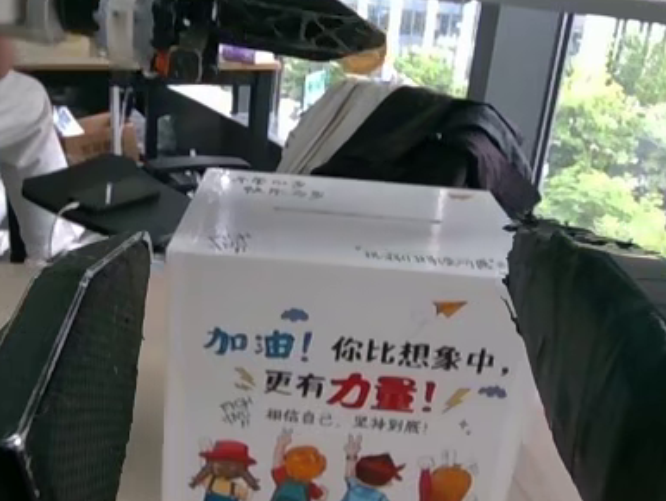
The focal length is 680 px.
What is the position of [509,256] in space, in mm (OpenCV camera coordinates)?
(27, 1, 108)

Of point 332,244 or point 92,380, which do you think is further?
point 332,244

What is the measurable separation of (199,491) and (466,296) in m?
0.161

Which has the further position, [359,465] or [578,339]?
[359,465]

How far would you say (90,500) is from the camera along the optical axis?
2.83 inches

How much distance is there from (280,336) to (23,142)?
2.844 feet

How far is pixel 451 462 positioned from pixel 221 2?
0.773 feet

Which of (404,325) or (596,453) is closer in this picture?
(596,453)

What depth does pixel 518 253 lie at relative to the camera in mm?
103

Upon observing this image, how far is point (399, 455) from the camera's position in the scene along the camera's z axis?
0.337 metres

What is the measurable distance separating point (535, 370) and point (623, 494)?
0.080 ft

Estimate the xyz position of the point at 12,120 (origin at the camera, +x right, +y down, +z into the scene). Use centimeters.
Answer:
(-49.3, -20.0, 99.5)

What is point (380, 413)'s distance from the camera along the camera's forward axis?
33.0 centimetres

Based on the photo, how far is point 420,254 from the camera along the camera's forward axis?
31.3cm

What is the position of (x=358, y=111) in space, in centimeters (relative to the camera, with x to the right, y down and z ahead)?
(3.2, -18.2, 88.5)

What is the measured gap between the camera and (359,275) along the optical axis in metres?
0.307

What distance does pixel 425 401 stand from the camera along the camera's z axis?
328 millimetres

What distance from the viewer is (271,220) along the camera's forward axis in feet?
1.089

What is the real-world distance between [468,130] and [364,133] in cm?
12.7

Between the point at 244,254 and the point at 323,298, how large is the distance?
41 millimetres

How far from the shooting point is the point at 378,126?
0.868m
